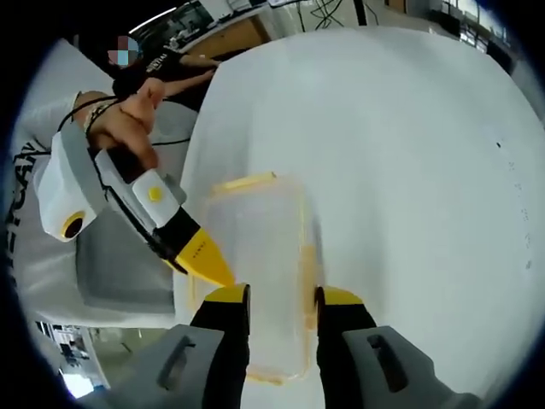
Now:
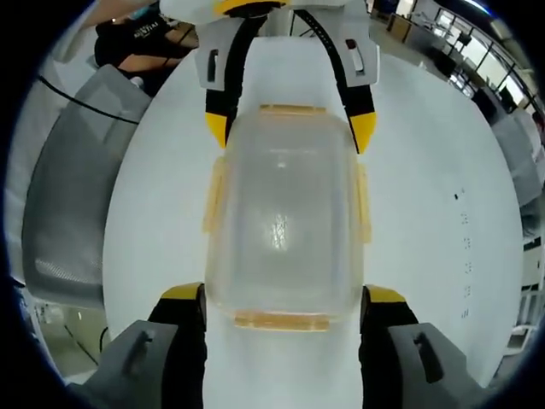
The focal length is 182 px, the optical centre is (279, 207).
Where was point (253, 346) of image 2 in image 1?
hidden
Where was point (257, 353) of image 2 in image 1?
hidden
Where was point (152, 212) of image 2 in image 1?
[228, 204]
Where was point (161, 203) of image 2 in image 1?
[237, 195]
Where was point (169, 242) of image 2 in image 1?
[251, 228]
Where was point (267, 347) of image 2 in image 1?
hidden
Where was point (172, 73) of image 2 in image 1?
[210, 88]
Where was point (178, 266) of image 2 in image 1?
[263, 248]
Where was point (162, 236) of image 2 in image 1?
[243, 224]
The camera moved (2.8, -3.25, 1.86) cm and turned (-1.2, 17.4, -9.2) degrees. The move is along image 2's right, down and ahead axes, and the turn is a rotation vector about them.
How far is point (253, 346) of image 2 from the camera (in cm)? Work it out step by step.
In image 1: hidden, so can't triangulate
Depth by eye ≈ 15.4 cm
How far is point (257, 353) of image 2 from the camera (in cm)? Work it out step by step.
In image 1: hidden, so can't triangulate
Depth by eye ≈ 15.1 cm
